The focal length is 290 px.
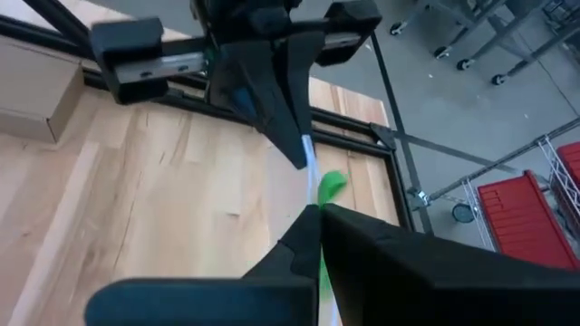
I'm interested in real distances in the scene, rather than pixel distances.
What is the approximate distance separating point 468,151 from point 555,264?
4.599 ft

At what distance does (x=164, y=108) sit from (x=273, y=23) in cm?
35.2

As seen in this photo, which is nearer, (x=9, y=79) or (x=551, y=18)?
(x=9, y=79)

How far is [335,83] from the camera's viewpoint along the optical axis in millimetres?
2016

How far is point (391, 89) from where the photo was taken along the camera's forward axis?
228.0 centimetres

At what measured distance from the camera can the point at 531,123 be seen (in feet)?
10.148

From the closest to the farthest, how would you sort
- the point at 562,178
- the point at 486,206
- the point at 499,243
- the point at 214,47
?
the point at 214,47 < the point at 562,178 < the point at 499,243 < the point at 486,206

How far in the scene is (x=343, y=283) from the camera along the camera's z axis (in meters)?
0.065

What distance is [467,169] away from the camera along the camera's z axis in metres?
2.140

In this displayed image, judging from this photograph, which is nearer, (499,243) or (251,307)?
(251,307)

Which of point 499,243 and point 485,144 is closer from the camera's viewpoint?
point 499,243

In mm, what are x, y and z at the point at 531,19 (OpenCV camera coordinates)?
(2844, -1722, 3445)

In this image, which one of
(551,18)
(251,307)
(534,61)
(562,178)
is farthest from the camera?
(551,18)

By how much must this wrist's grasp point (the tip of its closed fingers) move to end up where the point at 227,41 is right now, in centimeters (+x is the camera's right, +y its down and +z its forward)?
(-4.7, -8.9, 5.8)

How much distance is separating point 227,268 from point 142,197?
0.149 m

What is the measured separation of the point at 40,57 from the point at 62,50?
0.134ft

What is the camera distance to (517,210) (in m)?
1.190

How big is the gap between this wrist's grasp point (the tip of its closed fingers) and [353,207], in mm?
448

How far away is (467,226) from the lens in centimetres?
178.5

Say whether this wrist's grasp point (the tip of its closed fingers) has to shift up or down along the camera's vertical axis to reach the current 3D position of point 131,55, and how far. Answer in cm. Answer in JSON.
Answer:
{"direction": "up", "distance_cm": 7.5}

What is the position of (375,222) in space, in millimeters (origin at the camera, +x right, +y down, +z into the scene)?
(23, 16, 81)

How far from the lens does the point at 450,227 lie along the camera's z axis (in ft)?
5.676

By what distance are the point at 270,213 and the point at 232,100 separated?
0.291 metres

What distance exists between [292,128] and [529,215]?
1.384 metres

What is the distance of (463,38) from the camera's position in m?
2.824

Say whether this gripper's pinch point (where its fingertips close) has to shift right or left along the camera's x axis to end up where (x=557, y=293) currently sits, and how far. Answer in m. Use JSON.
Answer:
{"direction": "right", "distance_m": 0.020}

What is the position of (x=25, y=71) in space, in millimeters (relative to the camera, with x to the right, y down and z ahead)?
(-330, -115, 360)
